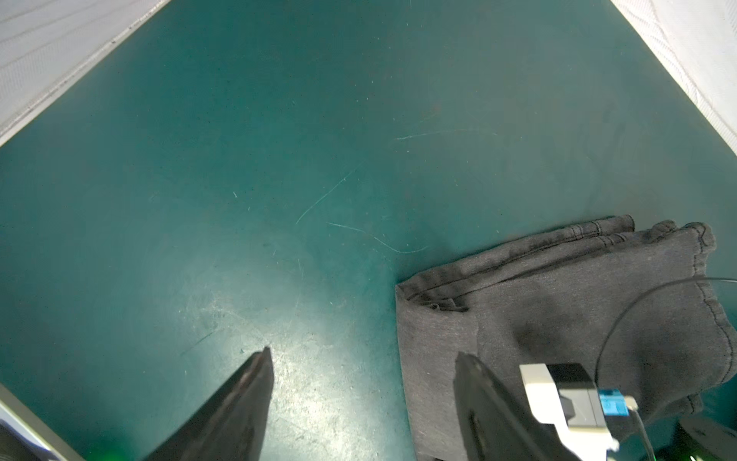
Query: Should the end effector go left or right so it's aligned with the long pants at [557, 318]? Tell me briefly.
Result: Right, as far as I can tell.
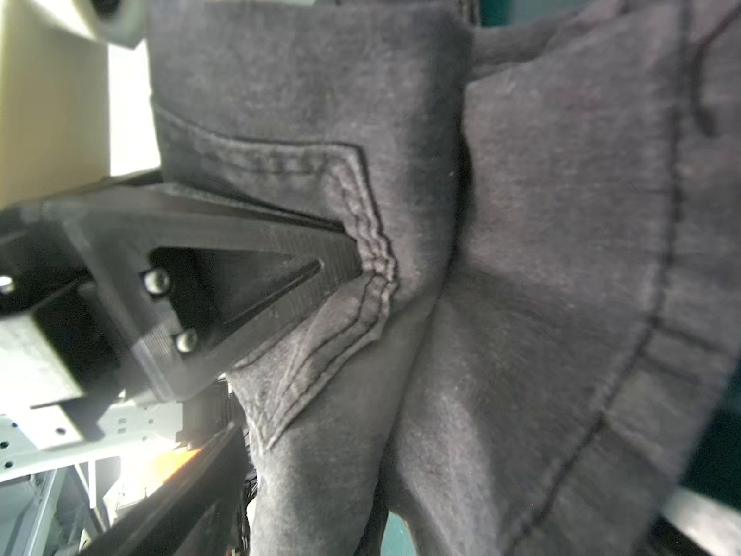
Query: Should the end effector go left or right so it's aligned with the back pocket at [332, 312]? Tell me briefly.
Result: Left, as far as I can tell.
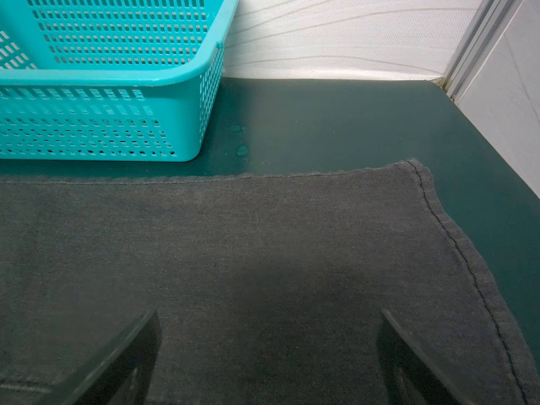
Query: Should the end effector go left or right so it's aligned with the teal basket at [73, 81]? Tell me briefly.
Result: Left, as far as I can tell.
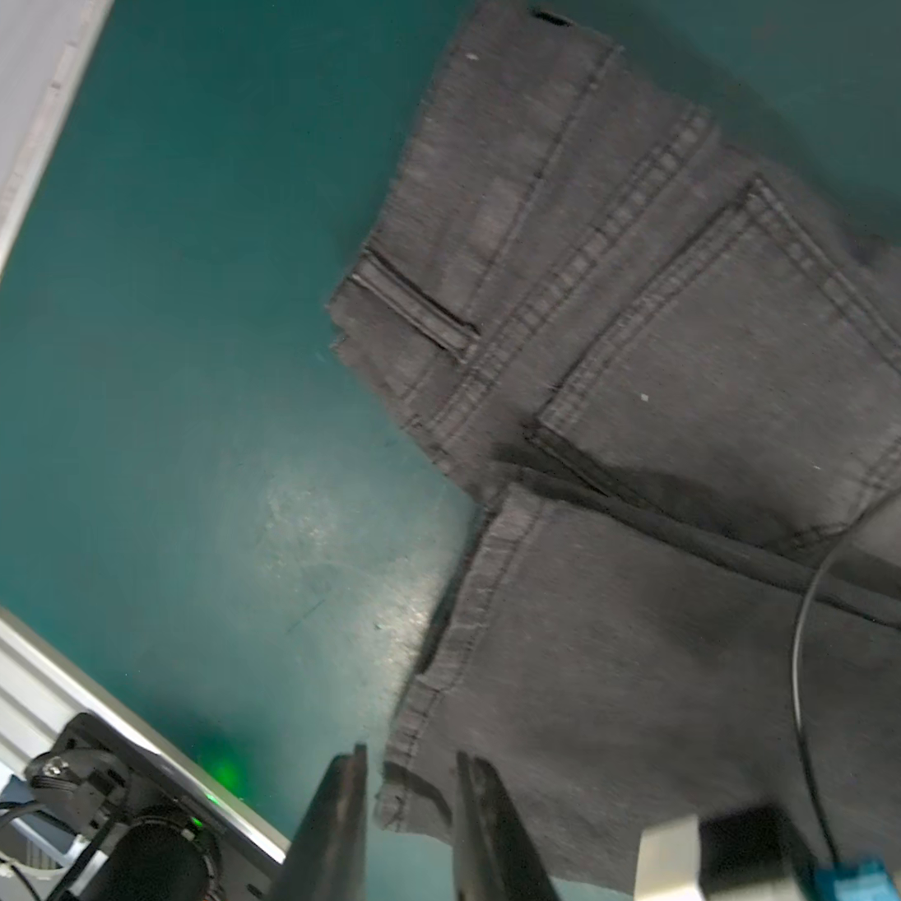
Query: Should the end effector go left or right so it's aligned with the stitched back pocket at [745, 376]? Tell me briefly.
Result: Right, as far as I can tell.
